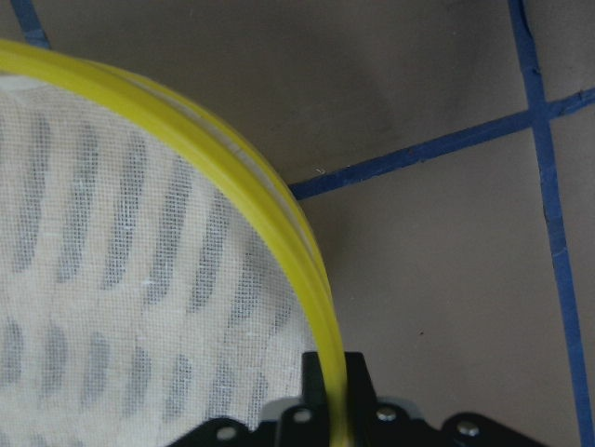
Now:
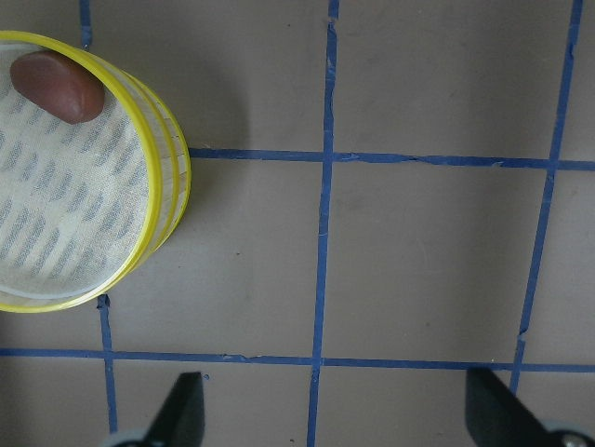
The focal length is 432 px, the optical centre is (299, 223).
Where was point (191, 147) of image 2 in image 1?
[292, 183]
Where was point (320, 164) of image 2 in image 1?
[528, 132]
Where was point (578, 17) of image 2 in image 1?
out of view
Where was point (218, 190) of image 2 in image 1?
[360, 240]
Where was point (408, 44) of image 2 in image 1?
out of view
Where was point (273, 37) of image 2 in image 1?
out of view
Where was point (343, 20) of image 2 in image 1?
out of view
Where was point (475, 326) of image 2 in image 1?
out of view
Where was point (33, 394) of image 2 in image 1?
out of view
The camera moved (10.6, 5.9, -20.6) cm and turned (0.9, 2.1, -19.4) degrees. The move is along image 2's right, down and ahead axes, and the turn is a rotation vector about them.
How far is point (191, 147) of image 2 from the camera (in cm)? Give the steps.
Same point in image 1: (292, 183)
Lens distortion: small
Corrected for the turn = (292, 183) rotated by (-0.9, -2.1, 19.4) degrees = (289, 187)
Parallax in x = 289 − 191 = 98 px
Pixels from centre = 289 − 299 = -10 px
Depth = (focal length × move right − pixels from centre × move ahead) / parallax = (432 × 10.6 − (-10) × (-20.6)) / 98 = (4579.2 − 206) / 98 = 4373.2 / 98 = 44.6 cm
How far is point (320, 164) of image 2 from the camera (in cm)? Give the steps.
Same point in image 1: (528, 132)
Lens distortion: small
Corrected for the turn = (528, 132) rotated by (-0.9, -2.1, 19.4) degrees = (524, 217)
Parallax in x = 524 − 320 = 204 px
Pixels from centre = 524 − 299 = 225 px
Depth = (focal length × move right − pixels from centre × move ahead) / parallax = (432 × 10.6 − 225 × (-20.6)) / 204 = (4579.2 − (-4635)) / 204 = 9214.2 / 204 = 45.2 cm
